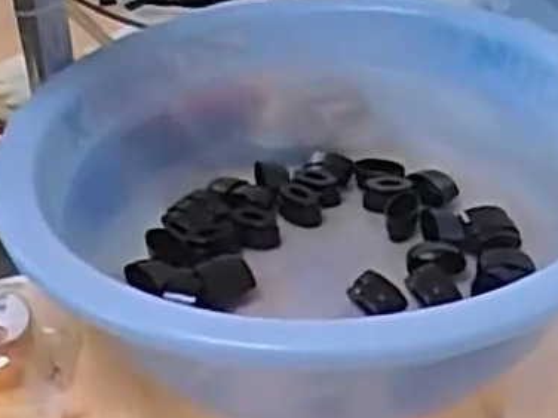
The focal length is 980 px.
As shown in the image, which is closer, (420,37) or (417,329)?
(417,329)

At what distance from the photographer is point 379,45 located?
683 millimetres

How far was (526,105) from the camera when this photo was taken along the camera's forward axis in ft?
2.10

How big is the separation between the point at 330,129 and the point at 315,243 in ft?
0.42

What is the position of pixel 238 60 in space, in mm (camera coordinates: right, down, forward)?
(-29, -107, 700)

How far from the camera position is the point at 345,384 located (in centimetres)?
48.3

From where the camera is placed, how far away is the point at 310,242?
2.089 feet

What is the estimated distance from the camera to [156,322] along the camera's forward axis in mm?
402

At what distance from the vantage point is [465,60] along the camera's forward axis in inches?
26.25

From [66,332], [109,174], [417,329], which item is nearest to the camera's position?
[417,329]

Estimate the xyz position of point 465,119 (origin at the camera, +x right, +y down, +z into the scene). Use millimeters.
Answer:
(131, -63, 684)

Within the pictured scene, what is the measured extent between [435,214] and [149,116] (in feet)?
0.66

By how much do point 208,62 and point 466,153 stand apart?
0.19 meters

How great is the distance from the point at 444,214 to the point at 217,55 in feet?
0.64

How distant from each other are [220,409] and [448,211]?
0.733 ft

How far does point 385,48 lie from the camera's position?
0.68m

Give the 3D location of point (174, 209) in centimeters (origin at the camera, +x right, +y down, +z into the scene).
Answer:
(-6.7, 0.0, 64.1)

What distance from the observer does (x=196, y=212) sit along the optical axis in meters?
0.63

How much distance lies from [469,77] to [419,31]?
0.157 ft

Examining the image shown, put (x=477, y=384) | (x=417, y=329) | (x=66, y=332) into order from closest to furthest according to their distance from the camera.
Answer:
(x=417, y=329) < (x=477, y=384) < (x=66, y=332)

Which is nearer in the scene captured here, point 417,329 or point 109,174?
point 417,329

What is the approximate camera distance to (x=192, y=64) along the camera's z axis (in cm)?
68.2

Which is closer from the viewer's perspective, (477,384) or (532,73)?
(477,384)
